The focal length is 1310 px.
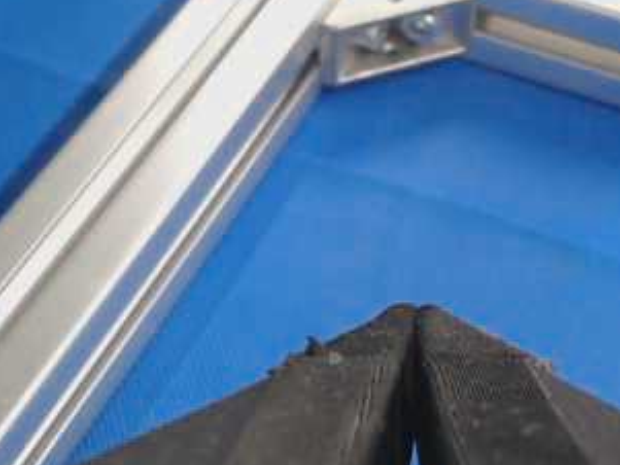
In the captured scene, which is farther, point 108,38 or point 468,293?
point 108,38

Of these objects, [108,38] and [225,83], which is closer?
[225,83]

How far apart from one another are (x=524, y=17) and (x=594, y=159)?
0.042m

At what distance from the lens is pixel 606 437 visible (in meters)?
0.094

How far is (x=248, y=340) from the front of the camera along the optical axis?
279 millimetres

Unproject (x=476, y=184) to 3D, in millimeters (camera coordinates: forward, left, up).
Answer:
(311, -40, 12)

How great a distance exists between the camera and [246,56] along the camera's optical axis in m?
0.314

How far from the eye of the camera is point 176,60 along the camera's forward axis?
0.315 metres

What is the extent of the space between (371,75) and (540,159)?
1.91 inches

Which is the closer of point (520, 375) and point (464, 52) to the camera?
point (520, 375)

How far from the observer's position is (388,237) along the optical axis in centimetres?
30.0

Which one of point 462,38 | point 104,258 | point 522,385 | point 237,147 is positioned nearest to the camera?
point 522,385

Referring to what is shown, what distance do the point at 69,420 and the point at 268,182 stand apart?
82mm

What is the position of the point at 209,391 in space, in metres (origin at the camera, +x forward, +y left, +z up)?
(0.270, 0.021, -0.033)

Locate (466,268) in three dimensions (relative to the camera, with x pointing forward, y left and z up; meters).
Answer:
(0.292, -0.035, -0.008)

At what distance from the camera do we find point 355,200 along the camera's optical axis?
12.13 inches

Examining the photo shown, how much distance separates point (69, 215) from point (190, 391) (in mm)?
46

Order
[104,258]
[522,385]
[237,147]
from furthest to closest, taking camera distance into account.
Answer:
[237,147] > [104,258] > [522,385]

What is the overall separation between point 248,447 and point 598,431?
26 mm

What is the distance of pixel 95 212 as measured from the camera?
28.3 centimetres

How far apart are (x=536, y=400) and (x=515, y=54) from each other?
0.778 ft

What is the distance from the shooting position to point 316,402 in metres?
0.106

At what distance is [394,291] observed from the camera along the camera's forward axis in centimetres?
28.8
